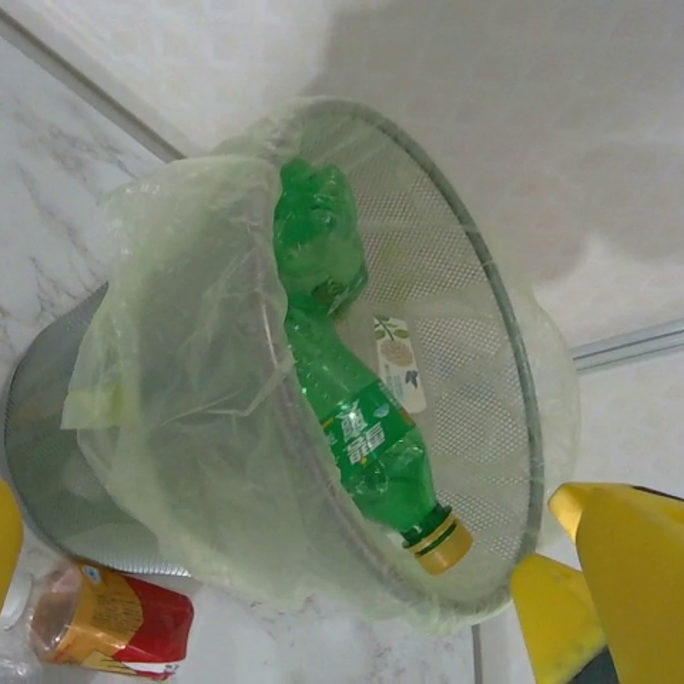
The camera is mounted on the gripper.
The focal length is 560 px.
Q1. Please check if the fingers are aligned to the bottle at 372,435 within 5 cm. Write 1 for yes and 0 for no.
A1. 0

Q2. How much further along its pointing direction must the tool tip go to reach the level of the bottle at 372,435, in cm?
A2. 14.6 cm

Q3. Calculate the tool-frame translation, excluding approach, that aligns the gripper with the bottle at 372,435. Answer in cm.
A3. 3.5 cm right, 10.2 cm down

